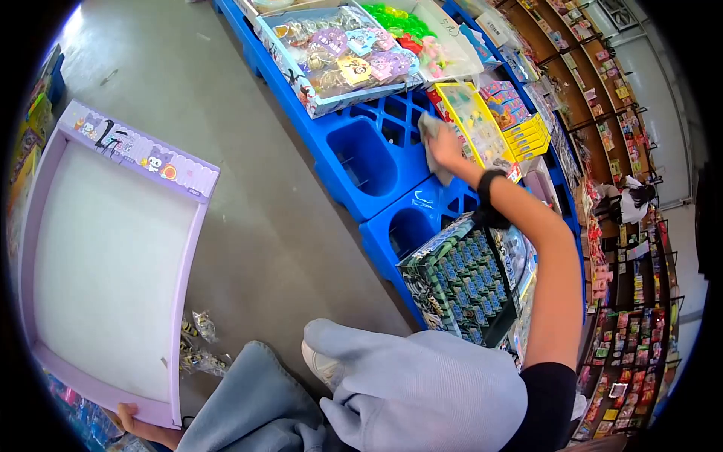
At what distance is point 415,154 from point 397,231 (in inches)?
6.83

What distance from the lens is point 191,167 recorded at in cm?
20.1

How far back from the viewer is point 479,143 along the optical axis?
0.53m

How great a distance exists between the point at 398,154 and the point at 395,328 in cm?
39.2

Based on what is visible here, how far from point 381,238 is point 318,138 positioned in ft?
0.65

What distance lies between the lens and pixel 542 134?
54.1cm

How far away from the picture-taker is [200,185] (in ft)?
0.68

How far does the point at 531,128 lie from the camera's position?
51.6 centimetres

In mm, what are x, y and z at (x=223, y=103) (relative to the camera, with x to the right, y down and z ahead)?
(-329, -287, 435)

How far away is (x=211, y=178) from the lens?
0.709ft

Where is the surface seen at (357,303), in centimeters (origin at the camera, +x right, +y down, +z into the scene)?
(-0.7, 17.8, 48.5)

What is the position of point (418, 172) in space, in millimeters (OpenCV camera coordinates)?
(114, -97, 439)

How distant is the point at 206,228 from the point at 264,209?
13.1 centimetres

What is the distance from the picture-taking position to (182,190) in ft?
0.63

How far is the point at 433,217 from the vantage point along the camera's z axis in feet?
1.45

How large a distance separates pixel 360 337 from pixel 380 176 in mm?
335

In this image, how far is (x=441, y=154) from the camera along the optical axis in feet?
1.26
